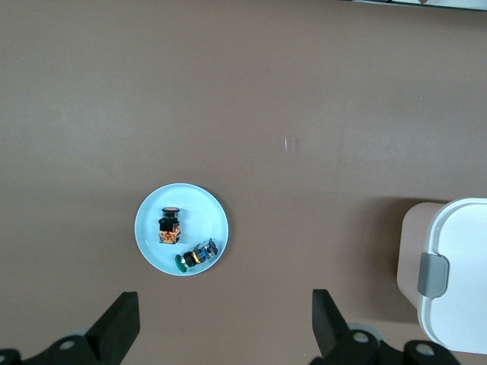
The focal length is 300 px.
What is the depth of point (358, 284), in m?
0.595
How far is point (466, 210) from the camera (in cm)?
42.7
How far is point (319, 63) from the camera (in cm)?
56.3
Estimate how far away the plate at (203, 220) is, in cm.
59.7
